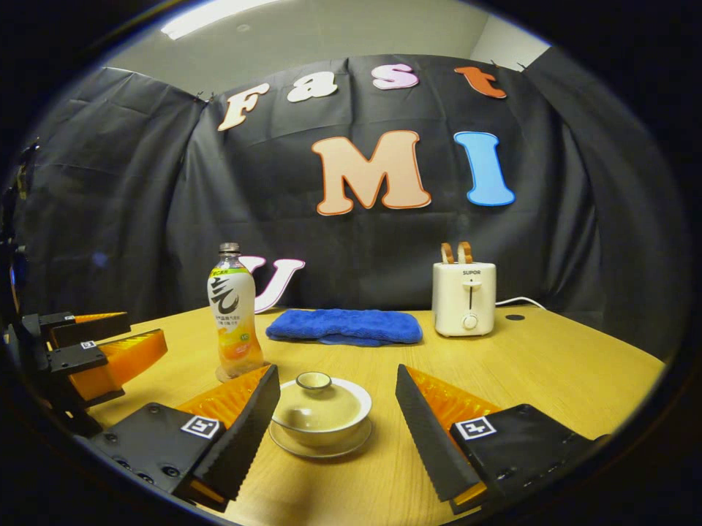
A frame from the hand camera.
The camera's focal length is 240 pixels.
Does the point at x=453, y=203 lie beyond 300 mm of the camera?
Yes

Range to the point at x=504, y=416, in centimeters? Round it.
Its depth is about 6 cm.

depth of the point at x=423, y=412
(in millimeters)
Its depth is about 87 mm.

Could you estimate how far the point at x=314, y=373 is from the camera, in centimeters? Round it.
About 17 cm.

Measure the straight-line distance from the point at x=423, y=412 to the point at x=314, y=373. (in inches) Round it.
My estimate is 4 in.

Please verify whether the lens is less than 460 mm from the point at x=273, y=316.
No

